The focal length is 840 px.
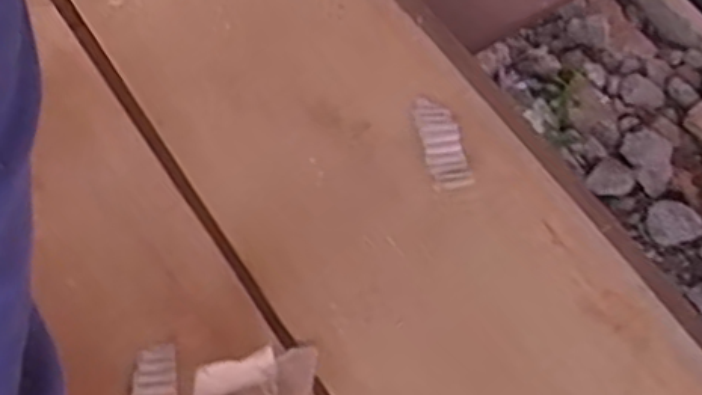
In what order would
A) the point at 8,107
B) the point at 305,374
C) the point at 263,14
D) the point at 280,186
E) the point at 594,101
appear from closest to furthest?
the point at 8,107 < the point at 305,374 < the point at 280,186 < the point at 263,14 < the point at 594,101

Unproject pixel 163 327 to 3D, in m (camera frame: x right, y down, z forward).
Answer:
(-0.104, 0.073, 0.473)

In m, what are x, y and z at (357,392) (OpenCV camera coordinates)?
(0.003, 0.106, 0.464)

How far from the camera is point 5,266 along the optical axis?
276 millimetres

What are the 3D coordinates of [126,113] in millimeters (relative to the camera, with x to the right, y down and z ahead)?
(-143, -53, 534)

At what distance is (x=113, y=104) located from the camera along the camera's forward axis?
0.536m

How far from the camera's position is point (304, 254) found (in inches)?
19.58

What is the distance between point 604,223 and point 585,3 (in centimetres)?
129.7

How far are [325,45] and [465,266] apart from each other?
0.566 feet

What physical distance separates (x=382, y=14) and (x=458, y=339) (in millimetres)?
228

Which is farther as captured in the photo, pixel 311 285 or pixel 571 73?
pixel 571 73

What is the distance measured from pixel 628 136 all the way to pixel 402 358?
48.94 inches

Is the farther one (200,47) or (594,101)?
(594,101)

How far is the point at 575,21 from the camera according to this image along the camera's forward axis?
67.10 inches

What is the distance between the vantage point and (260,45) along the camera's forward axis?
558 millimetres

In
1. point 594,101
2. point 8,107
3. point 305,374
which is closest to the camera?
point 8,107

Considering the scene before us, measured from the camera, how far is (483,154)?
53.4 centimetres

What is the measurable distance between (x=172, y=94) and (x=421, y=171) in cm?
16.7

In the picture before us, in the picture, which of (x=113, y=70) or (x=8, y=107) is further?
(x=113, y=70)

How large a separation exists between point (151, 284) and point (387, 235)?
0.141 m

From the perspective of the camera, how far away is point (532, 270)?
506mm

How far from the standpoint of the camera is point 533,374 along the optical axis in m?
0.476

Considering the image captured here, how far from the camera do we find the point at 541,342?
0.485 m
